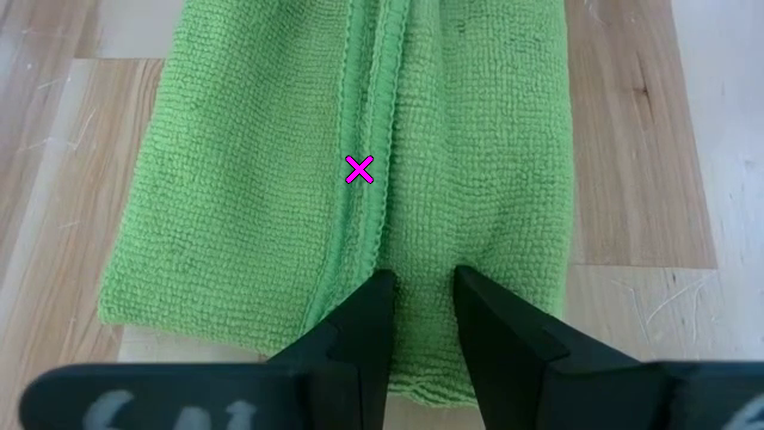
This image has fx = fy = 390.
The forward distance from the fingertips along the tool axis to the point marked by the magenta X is 10 millimetres.
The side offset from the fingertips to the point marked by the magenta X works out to 17 millimetres to the left.
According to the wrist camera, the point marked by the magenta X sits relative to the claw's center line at 32 millimetres up.
